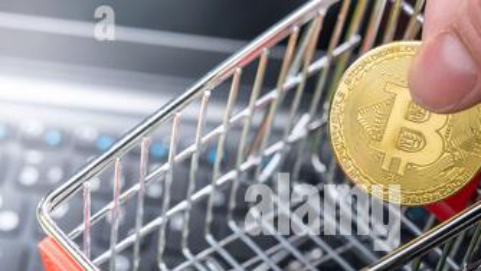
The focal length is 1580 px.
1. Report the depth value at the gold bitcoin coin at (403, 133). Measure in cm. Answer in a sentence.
Seen from the camera, the gold bitcoin coin at (403, 133) lies at a depth of 38.5 cm.
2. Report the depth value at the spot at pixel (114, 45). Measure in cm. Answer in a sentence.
Seen from the camera, the spot at pixel (114, 45) lies at a depth of 47.0 cm.
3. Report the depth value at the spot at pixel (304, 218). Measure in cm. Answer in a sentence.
Seen from the camera, the spot at pixel (304, 218) lies at a depth of 44.1 cm.
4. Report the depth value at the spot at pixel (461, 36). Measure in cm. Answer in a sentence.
Seen from the camera, the spot at pixel (461, 36) lies at a depth of 34.4 cm.
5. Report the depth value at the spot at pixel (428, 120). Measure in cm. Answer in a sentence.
Seen from the camera, the spot at pixel (428, 120) lies at a depth of 38.6 cm.
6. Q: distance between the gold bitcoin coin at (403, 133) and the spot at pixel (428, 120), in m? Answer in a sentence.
The real-world distance between the gold bitcoin coin at (403, 133) and the spot at pixel (428, 120) is approximately 0.007 m.
